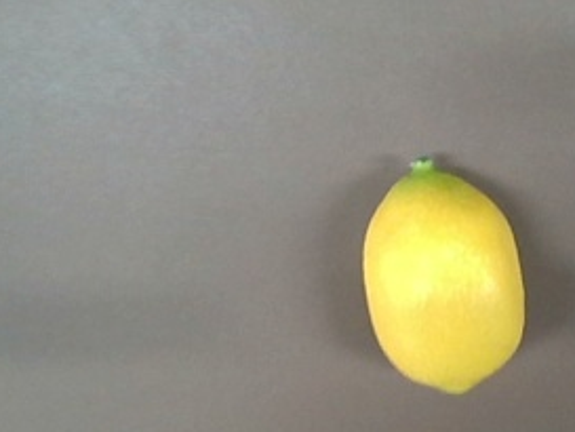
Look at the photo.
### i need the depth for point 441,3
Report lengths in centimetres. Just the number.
33.3

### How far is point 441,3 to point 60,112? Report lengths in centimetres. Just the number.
16.5

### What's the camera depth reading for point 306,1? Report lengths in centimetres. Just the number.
34.1

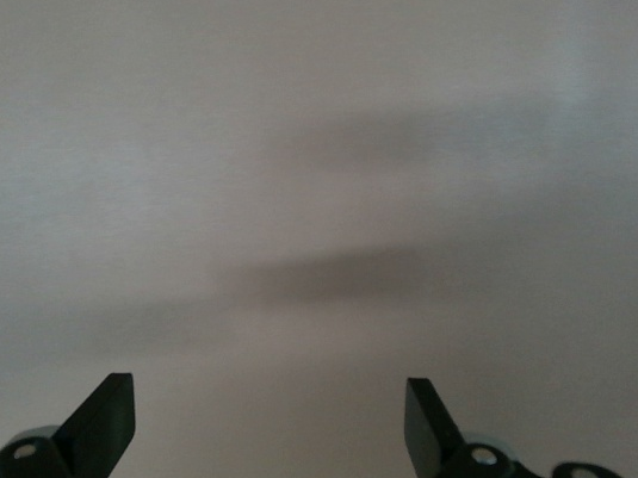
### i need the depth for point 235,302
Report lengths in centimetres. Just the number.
28.7

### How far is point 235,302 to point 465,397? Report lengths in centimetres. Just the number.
16.4

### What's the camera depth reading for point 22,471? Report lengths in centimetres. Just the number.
9.7

